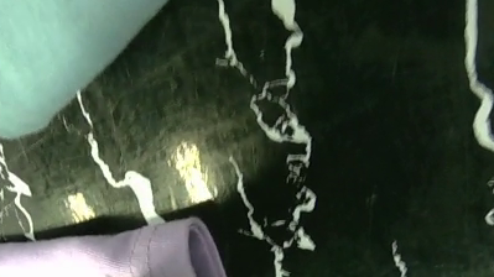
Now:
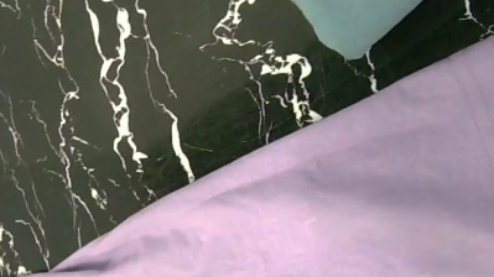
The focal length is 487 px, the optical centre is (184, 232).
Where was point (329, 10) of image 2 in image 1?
out of view
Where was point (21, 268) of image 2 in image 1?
out of view
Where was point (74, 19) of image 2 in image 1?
out of view
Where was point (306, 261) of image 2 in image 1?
out of view
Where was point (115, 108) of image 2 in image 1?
out of view
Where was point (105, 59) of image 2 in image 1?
out of view
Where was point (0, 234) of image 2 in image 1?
out of view
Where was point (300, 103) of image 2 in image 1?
out of view
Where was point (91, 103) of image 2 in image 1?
out of view
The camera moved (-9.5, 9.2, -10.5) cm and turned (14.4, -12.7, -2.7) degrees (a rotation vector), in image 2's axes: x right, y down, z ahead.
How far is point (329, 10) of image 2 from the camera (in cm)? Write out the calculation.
Match in image 1: out of view, so can't triangulate
Depth by eye ~ 22.6 cm
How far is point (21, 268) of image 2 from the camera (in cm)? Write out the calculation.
Match in image 1: out of view, so can't triangulate
Depth by eye ~ 47.0 cm
